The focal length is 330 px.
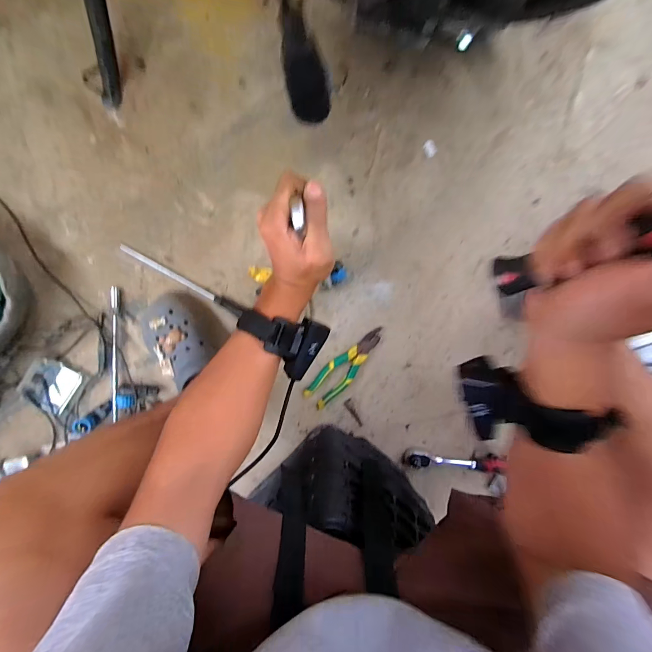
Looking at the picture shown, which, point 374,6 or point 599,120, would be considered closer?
point 374,6

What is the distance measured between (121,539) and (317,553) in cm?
25.1

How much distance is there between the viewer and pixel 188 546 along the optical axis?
0.246 metres

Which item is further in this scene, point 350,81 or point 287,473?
point 350,81

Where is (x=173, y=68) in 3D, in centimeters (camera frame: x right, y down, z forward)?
(-26.0, -43.9, 56.9)

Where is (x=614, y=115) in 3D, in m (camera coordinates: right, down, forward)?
(0.548, -0.400, 0.632)

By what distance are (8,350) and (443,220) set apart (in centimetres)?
79.4

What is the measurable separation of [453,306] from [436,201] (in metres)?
0.206

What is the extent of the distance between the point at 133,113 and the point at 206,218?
20.4 cm

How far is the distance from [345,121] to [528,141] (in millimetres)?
354

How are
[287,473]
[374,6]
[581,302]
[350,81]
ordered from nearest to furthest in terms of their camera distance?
1. [581,302]
2. [374,6]
3. [287,473]
4. [350,81]

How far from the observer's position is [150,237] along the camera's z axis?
596mm

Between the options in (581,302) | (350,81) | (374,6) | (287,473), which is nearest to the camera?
(581,302)

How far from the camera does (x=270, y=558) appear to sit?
385 millimetres

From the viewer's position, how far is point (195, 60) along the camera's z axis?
0.570 m

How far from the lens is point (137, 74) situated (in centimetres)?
56.3

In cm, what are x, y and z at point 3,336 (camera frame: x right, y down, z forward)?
(-50.6, 1.7, 52.3)

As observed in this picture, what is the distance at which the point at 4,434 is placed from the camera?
0.615m

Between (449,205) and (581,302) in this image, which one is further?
(449,205)

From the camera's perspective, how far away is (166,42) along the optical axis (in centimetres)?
56.1

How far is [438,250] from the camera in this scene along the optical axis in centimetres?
65.4

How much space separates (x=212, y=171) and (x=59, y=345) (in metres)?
0.413

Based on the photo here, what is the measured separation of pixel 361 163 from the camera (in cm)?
61.4
